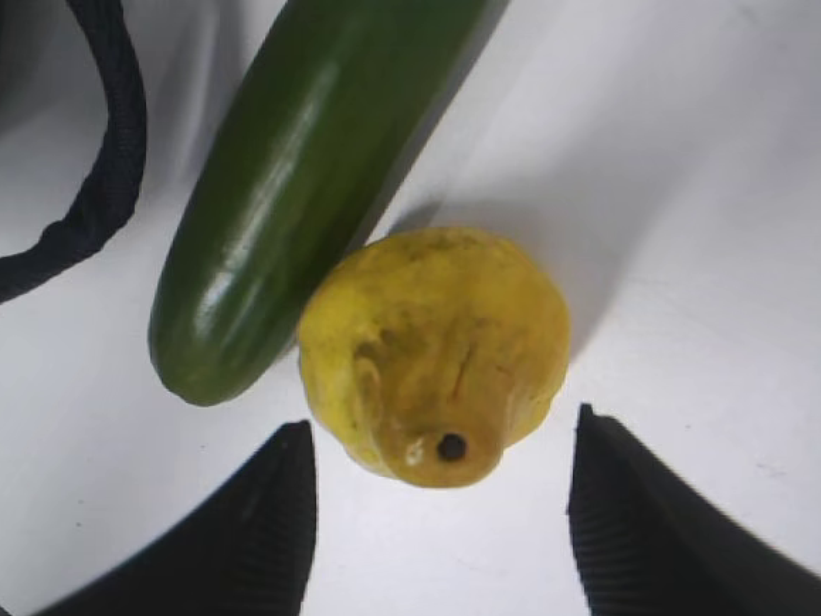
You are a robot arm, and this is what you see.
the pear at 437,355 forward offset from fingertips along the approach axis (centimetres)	3.1
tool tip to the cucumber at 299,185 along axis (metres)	0.084
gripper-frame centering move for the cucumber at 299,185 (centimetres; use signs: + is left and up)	(3.6, 2.8)
